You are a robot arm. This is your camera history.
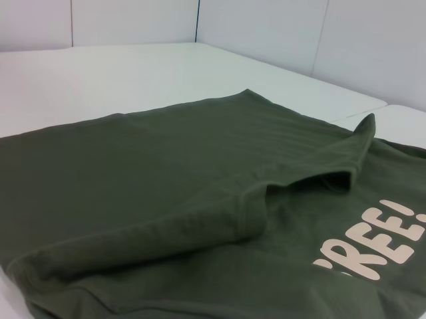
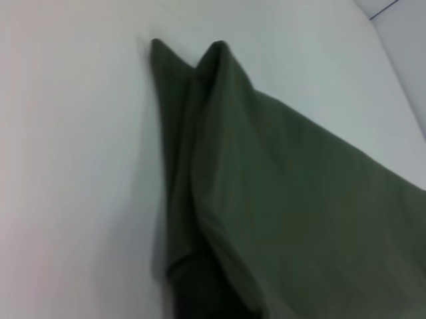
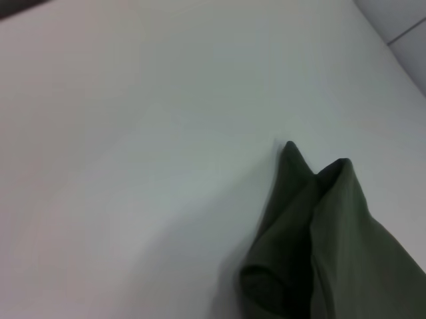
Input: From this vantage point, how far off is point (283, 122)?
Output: 16.5 in
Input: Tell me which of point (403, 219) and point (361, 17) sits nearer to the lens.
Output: Point (403, 219)
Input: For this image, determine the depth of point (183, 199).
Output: 11.8 in
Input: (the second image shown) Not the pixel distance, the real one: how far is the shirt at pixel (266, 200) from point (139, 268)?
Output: 4.9 in
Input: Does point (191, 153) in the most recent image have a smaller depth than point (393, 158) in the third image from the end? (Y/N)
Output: Y
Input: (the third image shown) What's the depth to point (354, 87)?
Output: 24.5 in
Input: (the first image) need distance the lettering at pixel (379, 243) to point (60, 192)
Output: 11.6 in
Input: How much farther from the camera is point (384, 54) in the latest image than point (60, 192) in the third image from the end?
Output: 20.4 in
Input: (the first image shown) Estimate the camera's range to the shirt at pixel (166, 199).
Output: 15.4 in
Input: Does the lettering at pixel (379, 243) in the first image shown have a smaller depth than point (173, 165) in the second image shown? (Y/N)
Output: N
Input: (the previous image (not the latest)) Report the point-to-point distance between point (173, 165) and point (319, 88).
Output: 13.7 in
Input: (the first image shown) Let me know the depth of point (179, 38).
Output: 44.8 in
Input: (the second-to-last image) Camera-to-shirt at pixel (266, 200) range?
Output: 11.7 in
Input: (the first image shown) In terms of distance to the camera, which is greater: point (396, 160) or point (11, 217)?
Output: Point (396, 160)
